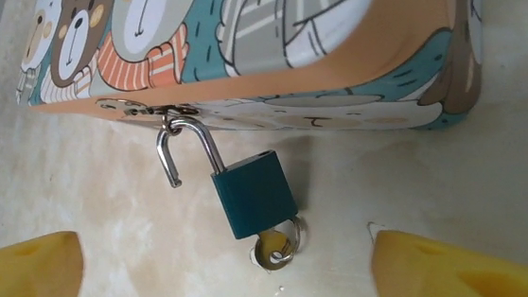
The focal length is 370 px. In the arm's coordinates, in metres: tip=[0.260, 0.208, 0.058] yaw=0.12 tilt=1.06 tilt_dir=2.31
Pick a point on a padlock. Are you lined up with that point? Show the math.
Padlock: at (254, 190)
Going straight down, the gripper lands at: (331, 247)
Offset right in the image ≈ -0.016 m
Offset up in the image ≈ 0.019 m
Image right, in the arm's axes = (cos(yaw), sin(yaw)) = (cos(0.12), sin(0.12)) = (0.993, 0.120)
Image up, in the arm's axes = (-sin(yaw), cos(yaw)) = (-0.120, 0.993)
Move = offset right × image right + offset up × image up = -0.016 × (0.993, 0.120) + 0.019 × (-0.120, 0.993) = (-0.018, 0.017) m
Target = tip + move = (0.260, 0.208) + (-0.018, 0.017) = (0.242, 0.225) m
Length of the move = √((-0.018)² + 0.017²) = 0.025 m
Lined up (within 0.02 m)? 0.025 ≥ 0.02, so no
